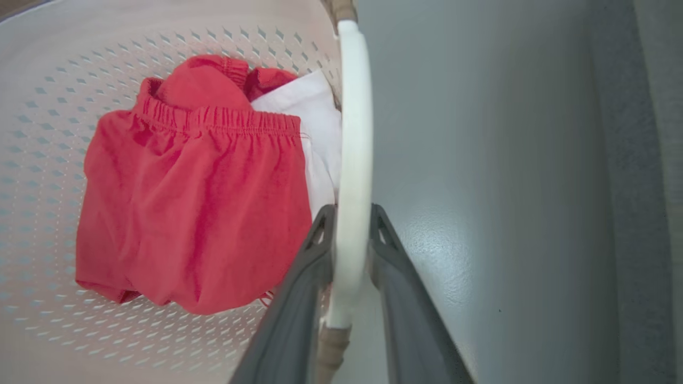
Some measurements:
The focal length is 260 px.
Along the viewing direction, how far away is the surface at 608,105?
[A] 14 cm [B] 9 cm
Answer: A
How far away from the viewer does the surface at 595,31 sit?
[A] 50 cm [B] 15 cm [C] 27 cm
Answer: B
The surface at 578,191 — depth?
[A] 8 cm [B] 17 cm
Answer: B
please estimate depth for the surface at 563,28
[A] 40 cm [B] 18 cm
Answer: B
